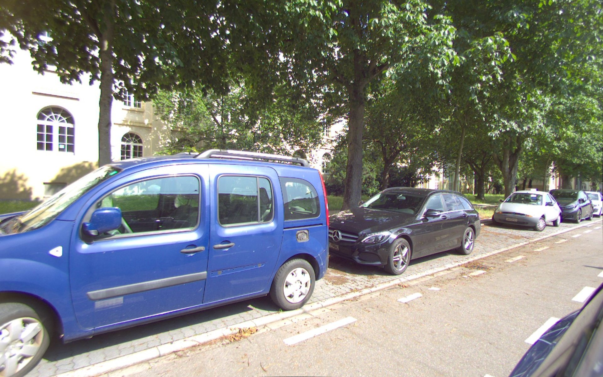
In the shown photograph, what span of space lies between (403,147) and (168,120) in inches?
705

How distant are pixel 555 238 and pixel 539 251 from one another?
9.77 ft

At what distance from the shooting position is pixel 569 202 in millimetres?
14631

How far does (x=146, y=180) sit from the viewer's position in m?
2.87

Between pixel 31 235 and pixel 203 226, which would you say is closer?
pixel 31 235

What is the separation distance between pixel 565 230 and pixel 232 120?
57.4 feet

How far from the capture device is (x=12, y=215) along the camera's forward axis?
3291 mm

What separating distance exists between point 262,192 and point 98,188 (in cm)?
162

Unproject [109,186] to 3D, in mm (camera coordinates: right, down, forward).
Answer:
(-1606, 16, 2660)

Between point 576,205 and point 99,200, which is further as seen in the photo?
point 576,205

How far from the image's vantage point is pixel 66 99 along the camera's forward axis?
51.5 ft

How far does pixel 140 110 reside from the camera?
23.8 m

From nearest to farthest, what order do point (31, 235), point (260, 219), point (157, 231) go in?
point (31, 235)
point (260, 219)
point (157, 231)

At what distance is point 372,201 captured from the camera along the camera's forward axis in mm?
7281

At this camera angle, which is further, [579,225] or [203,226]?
[579,225]

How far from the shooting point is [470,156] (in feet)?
91.8

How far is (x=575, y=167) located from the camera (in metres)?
28.8

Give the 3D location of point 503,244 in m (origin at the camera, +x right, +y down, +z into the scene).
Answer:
(5.58, 1.56, 8.44)

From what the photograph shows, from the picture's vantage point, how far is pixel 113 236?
3999 mm

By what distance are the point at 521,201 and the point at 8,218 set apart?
1501 cm

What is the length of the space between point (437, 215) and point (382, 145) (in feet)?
48.5

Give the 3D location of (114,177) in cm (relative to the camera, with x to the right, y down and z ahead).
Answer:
(-158, -6, 269)

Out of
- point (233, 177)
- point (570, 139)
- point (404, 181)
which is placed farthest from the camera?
point (404, 181)
